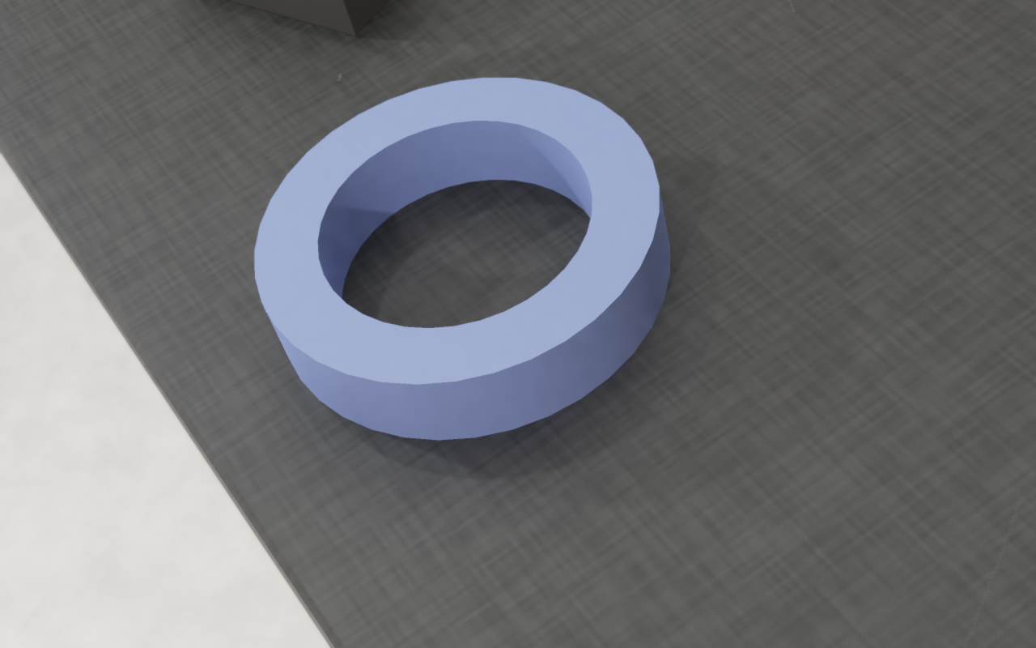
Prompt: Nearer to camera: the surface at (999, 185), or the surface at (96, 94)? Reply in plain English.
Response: Of the two, the surface at (999, 185) and the surface at (96, 94), the one nearest the camera is the surface at (999, 185).

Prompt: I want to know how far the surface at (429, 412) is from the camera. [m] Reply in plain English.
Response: The z-distance from the camera to the surface at (429, 412) is 0.410 m.

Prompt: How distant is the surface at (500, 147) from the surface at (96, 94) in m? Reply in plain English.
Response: The direct distance between the surface at (96, 94) and the surface at (500, 147) works out to 0.157 m.

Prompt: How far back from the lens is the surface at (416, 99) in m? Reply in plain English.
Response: Looking through the camera, the surface at (416, 99) is about 0.470 m away.

